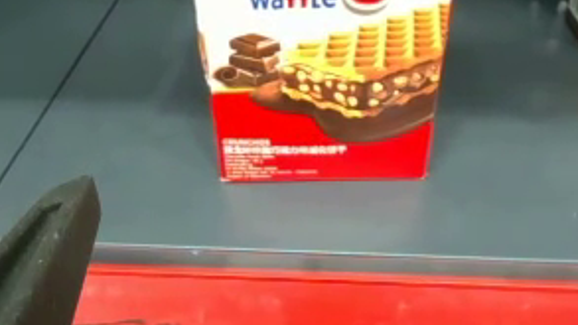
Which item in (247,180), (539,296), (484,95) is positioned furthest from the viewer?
(484,95)

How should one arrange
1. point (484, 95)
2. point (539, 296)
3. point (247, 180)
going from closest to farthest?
point (539, 296) < point (247, 180) < point (484, 95)

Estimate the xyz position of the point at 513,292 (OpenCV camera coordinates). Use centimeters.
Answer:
(8.6, 5.0, 24.1)

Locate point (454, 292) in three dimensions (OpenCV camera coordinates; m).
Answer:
(0.063, 0.050, 0.242)

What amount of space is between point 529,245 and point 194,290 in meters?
0.134

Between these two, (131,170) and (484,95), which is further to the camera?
(484,95)

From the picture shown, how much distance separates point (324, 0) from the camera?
0.242 meters

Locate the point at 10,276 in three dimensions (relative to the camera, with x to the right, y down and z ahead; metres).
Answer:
(-0.041, 0.017, 0.094)

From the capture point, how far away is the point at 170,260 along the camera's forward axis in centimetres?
25.5

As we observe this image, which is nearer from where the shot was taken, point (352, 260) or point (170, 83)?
point (352, 260)

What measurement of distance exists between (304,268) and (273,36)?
9.1 cm

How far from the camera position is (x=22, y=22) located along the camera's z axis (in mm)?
427

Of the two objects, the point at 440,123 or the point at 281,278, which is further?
the point at 440,123

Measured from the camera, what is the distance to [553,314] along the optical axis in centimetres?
24.0

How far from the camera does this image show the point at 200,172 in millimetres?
296

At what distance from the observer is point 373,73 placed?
258 mm

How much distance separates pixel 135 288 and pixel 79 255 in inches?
5.85

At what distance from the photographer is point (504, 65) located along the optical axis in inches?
14.47

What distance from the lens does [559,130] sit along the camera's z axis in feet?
1.028

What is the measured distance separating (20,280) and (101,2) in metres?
0.392

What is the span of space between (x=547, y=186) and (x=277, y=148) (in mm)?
120

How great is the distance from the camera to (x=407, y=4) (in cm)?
24.1

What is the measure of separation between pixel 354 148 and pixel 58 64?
0.653 feet
